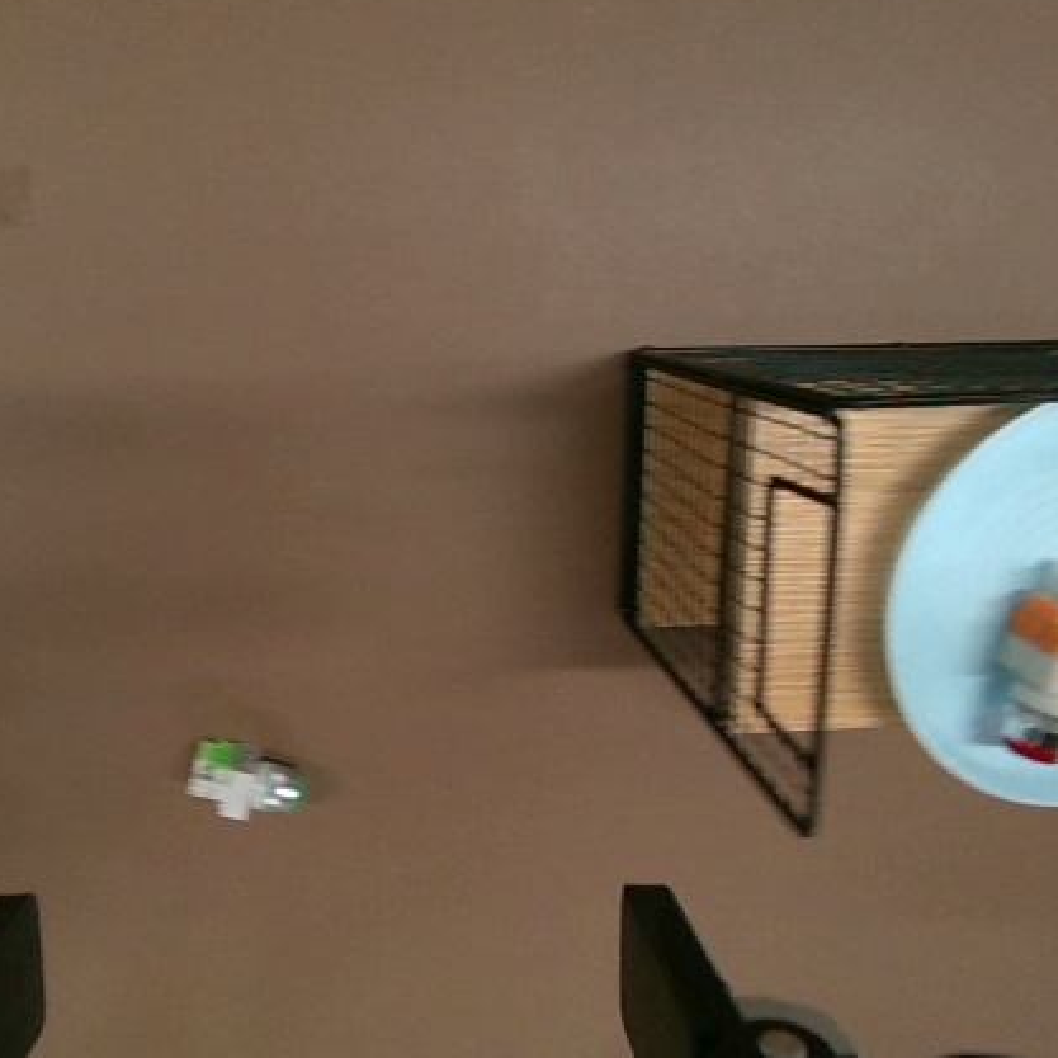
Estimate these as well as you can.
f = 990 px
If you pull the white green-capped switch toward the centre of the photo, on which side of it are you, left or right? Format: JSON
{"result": "right"}
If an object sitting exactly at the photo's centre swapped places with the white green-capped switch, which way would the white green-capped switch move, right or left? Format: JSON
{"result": "right"}
